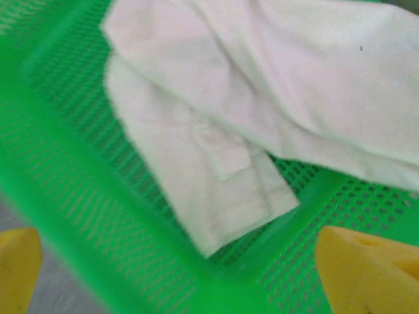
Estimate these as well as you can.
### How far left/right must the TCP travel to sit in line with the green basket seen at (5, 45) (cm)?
left by 15.9 cm

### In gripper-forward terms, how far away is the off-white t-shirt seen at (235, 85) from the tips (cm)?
15.5 cm

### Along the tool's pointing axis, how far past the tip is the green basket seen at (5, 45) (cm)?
21.2 cm

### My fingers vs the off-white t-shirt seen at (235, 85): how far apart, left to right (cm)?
right by 4.5 cm

